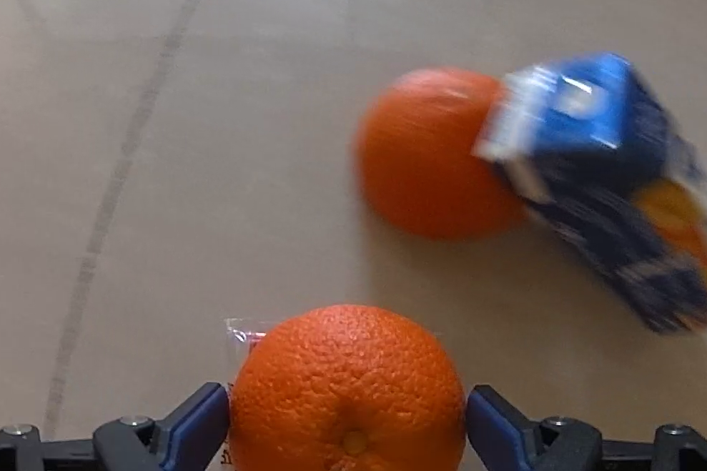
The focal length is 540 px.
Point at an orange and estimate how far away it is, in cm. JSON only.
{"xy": [420, 176], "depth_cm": 21.1}
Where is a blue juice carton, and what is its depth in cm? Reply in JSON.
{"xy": [579, 137], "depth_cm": 15.9}
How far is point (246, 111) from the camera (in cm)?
25.5
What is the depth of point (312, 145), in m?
0.248
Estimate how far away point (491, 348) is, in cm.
21.5
